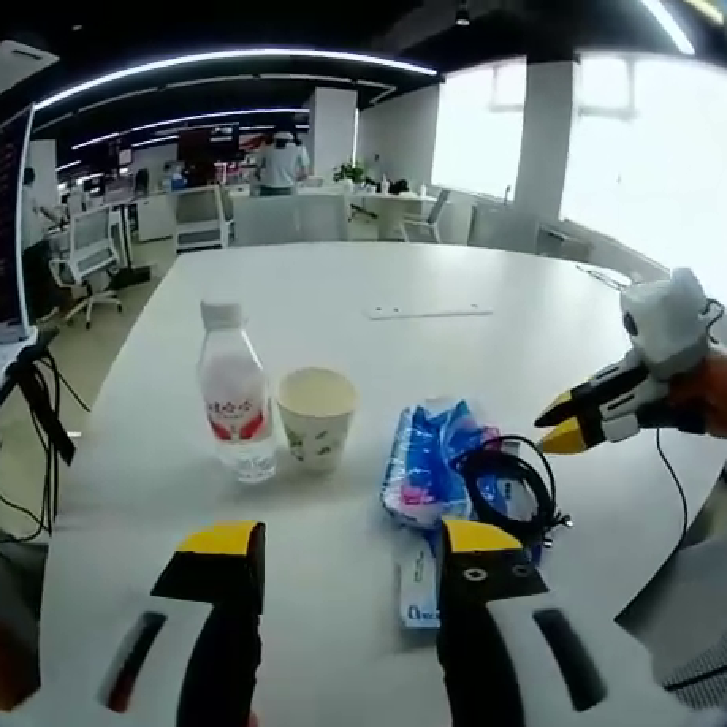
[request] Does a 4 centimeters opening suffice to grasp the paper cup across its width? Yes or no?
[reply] no
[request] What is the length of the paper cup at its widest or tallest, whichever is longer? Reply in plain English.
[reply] The span of the paper cup along its longest direction is 8.9 centimeters.
